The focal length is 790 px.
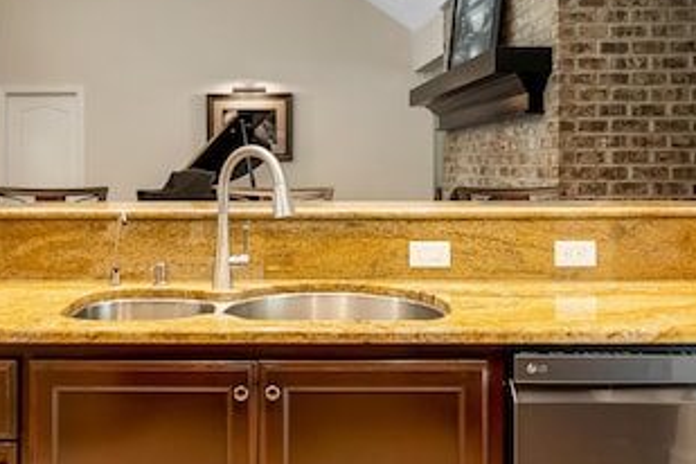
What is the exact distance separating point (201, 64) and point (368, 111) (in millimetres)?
1714

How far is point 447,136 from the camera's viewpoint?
6.58 meters

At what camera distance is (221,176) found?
210cm

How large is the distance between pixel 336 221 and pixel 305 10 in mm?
5805

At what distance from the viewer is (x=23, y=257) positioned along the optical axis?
2.21 meters

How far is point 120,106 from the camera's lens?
24.5 feet

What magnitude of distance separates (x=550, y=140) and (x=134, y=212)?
2.36m

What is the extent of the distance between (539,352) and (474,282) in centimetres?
60

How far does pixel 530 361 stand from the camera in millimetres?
1674

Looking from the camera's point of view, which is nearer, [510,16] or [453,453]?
[453,453]

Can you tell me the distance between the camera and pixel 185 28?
7515 millimetres

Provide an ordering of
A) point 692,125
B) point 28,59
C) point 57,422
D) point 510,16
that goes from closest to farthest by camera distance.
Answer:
point 57,422 < point 692,125 < point 510,16 < point 28,59

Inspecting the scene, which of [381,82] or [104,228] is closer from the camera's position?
[104,228]

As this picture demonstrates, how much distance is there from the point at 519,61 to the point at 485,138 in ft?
4.67

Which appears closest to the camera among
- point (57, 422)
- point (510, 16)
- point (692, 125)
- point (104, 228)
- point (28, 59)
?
point (57, 422)

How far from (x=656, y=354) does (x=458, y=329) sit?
15.8 inches

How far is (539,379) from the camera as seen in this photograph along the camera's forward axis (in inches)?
65.8

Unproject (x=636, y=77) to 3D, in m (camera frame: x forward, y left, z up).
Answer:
(3.81, -1.34, 0.73)

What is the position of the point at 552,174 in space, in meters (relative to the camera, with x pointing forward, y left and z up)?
(3.92, -0.97, 0.29)

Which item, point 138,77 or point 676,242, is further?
point 138,77

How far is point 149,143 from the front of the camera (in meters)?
7.49

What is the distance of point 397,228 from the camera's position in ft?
7.58

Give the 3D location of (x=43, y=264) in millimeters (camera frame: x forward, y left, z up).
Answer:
(2212, 879, -94)
